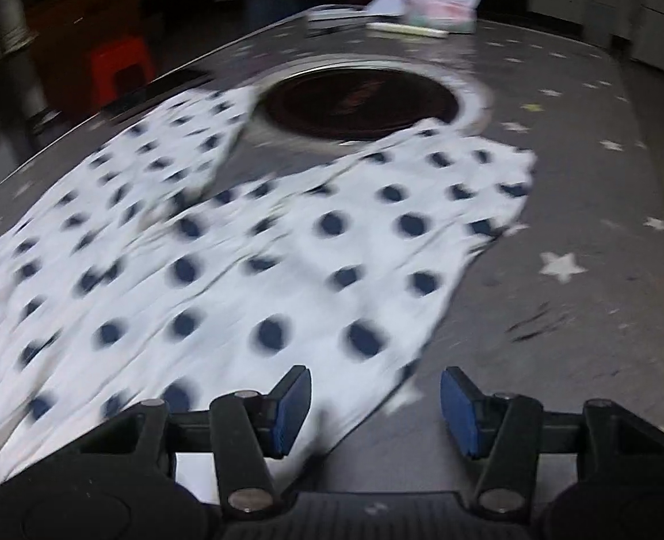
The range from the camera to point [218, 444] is 7.4 cm.
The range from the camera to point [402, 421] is 19.1 cm.
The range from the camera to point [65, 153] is 42.7 cm.
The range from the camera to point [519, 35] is 71.3 cm.
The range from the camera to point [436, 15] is 66.7 cm.
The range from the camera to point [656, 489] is 4.6 cm.
